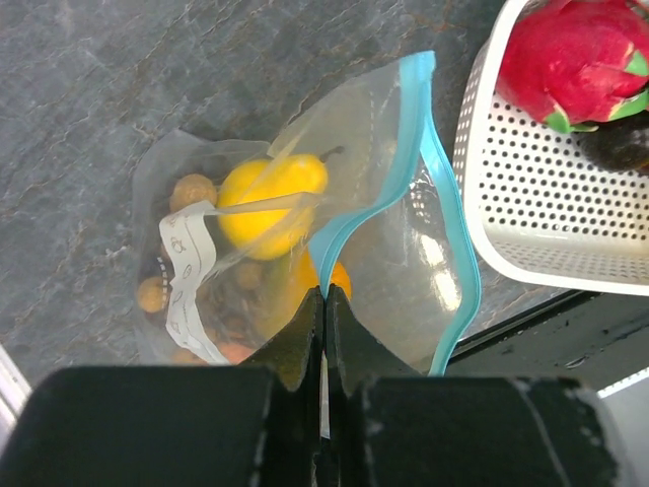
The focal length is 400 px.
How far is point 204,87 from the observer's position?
0.335m

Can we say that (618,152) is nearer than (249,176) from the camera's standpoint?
No

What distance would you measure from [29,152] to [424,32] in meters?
0.351

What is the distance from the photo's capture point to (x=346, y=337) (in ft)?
0.318

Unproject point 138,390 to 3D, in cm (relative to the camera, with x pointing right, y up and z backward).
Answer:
(-1.6, -1.2, -3.3)

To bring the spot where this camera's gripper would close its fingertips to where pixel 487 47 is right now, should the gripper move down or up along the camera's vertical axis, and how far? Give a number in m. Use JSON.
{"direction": "up", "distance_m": 0.165}

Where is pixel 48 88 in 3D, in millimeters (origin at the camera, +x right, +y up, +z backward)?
(-228, 127, -318)

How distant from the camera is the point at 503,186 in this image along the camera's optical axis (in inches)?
15.35

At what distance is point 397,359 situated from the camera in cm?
8.6

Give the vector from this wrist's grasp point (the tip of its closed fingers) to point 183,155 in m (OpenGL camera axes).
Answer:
(-0.125, 0.096, -0.193)

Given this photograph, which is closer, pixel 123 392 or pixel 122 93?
pixel 123 392

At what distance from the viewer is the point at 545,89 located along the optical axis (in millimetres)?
300

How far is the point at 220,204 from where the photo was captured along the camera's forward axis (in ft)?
0.978

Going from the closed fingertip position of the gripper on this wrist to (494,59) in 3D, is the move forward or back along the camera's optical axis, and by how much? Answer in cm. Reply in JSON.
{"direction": "forward", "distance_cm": 12.8}

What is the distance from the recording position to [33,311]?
353mm

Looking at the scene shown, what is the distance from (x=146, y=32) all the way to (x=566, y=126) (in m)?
0.344

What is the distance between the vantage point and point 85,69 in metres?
0.319

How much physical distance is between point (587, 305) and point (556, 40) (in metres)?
0.288

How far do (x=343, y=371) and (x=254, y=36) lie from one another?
0.331 metres

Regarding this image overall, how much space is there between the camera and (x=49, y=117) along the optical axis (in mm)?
322

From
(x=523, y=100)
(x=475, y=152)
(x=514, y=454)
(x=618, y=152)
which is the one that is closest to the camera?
(x=514, y=454)

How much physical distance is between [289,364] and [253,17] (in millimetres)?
333

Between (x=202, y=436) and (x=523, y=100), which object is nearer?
(x=202, y=436)

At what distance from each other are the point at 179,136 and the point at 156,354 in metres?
0.202

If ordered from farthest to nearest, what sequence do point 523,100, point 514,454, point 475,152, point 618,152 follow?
1. point 618,152
2. point 523,100
3. point 475,152
4. point 514,454

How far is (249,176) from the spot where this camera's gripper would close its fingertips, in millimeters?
166

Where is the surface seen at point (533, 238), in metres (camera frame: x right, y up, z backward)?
(0.205, 0.006, -0.399)
